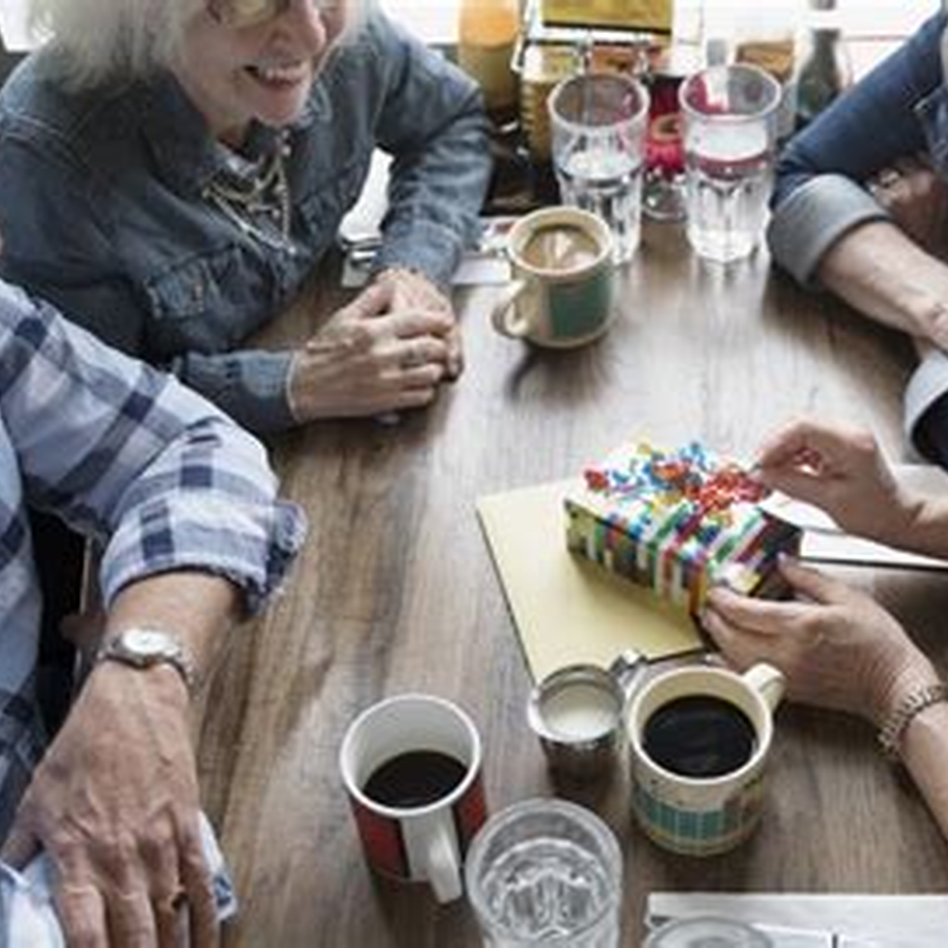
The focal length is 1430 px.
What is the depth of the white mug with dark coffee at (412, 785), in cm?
113.3
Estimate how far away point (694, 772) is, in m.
1.15
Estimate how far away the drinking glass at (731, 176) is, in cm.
171.1
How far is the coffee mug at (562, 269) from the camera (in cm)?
157.9
